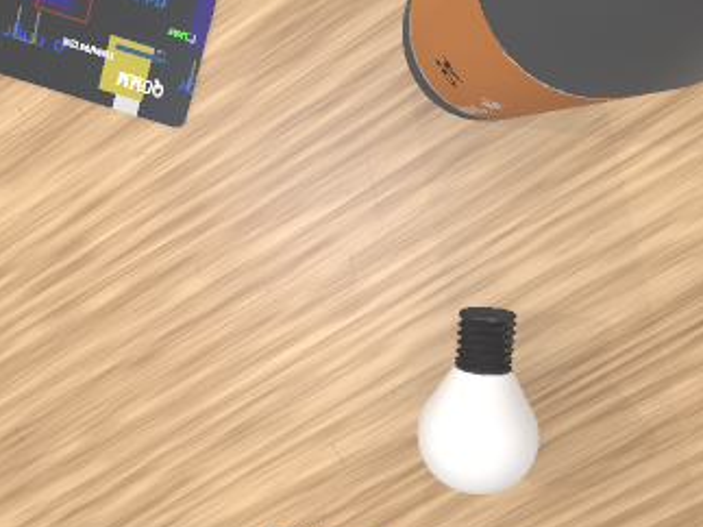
the spot at (342, 55) distance to camera: 231 millimetres.
line length the bulb at pixel (479, 410) to the spot at (181, 440): 99 millimetres.
the bulb at pixel (479, 410) camera depth: 216 millimetres.
true distance the spot at (94, 464) to the spot at (201, 316): 64 millimetres.
